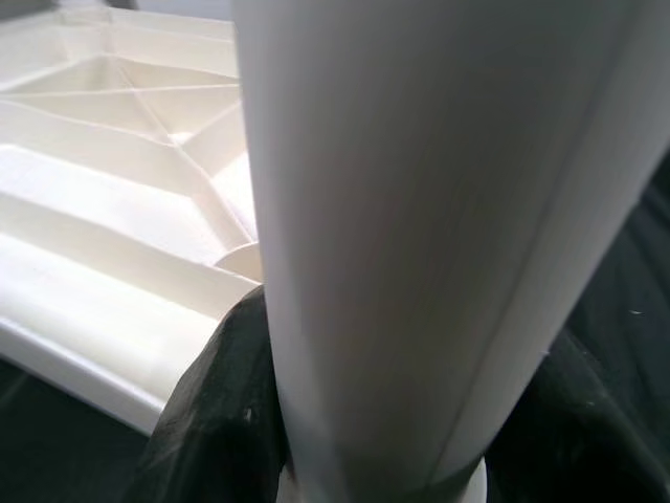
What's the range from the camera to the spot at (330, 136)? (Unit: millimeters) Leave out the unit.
50

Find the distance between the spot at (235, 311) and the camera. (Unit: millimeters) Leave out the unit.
68

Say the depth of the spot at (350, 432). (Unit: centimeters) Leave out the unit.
5.7

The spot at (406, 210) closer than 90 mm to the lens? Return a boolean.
True

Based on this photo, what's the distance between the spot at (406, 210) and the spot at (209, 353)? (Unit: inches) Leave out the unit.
1.4

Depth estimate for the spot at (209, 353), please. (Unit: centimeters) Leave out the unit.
6.2

